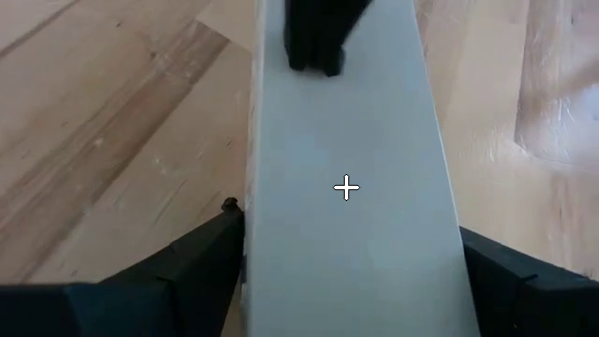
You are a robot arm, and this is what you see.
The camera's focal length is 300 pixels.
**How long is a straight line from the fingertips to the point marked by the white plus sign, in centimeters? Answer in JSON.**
{"answer_cm": 3.6}

